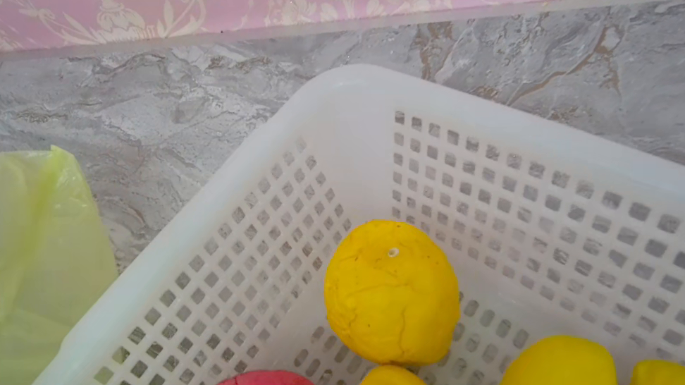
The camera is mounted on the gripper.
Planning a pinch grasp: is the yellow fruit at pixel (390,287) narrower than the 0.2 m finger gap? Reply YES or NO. YES
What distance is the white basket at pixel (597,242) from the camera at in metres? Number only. 0.234
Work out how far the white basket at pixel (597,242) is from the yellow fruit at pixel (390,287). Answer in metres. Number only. 0.105
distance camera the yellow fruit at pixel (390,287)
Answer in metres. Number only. 0.229
